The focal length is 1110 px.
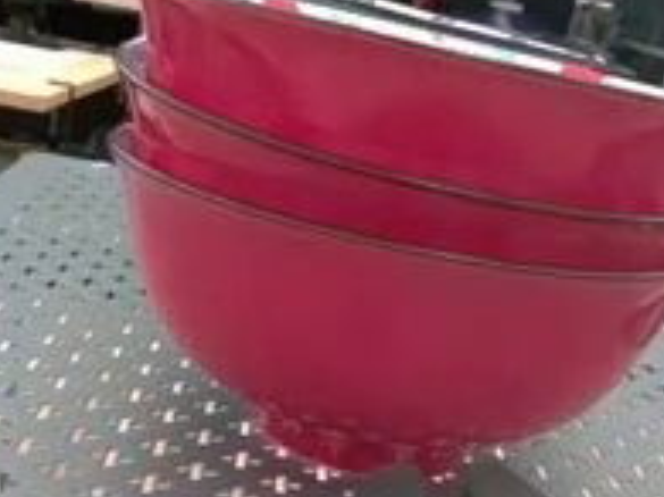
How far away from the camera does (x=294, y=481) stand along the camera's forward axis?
207mm

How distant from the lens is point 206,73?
0.17 meters

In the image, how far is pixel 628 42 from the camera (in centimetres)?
383.8

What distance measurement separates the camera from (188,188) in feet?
0.58

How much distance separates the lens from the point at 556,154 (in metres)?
0.16

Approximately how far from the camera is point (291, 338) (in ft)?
0.59

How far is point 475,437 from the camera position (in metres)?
0.19

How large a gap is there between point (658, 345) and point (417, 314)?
186mm

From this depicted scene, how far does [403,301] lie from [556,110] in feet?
0.12

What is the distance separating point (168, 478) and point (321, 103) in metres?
0.08

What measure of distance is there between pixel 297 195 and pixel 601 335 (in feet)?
0.18

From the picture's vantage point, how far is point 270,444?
8.71 inches

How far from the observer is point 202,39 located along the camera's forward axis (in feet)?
0.57

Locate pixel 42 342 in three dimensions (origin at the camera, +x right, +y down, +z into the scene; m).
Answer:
(-0.066, 0.022, 0.253)

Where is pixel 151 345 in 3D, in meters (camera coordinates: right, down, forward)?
(-0.043, 0.024, 0.263)

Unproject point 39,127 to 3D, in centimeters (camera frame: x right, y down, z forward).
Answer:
(-59.1, -24.0, 226.0)
